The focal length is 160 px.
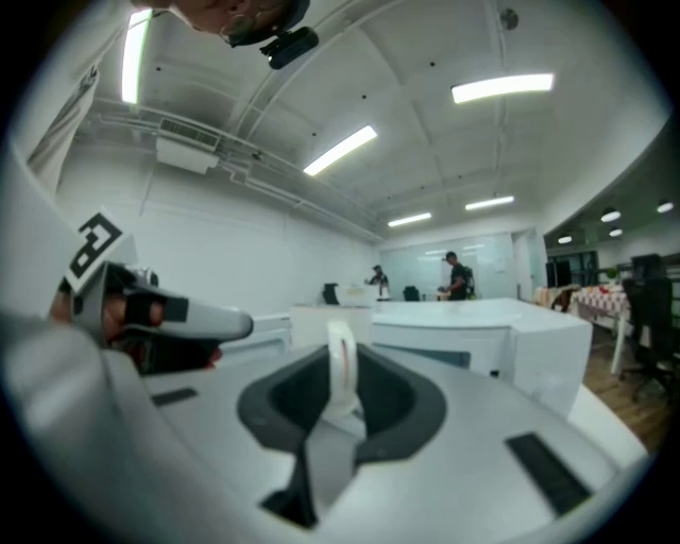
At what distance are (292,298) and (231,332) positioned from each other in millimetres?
3500

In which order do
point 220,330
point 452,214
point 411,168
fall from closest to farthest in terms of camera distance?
point 220,330, point 411,168, point 452,214

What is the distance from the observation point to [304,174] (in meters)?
3.41

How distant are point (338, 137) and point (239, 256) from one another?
2.91 metres

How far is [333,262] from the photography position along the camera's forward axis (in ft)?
14.44

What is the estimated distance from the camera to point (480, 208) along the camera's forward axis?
12.418 ft

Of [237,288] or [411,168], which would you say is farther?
[411,168]

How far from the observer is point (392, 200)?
474.7cm

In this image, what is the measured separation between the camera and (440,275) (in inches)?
177.90

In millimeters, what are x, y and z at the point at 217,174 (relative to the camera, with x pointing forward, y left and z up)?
(2402, 2462, 1822)

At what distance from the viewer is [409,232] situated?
5410 mm

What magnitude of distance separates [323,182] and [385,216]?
3.35 meters

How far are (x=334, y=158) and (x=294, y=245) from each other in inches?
84.27

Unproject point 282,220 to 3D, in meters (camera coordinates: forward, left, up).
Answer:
(3.427, 1.377, 1.070)

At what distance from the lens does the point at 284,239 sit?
3.42 metres

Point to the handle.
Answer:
[341, 367]

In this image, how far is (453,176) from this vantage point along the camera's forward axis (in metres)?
3.36

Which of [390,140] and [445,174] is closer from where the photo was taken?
[390,140]
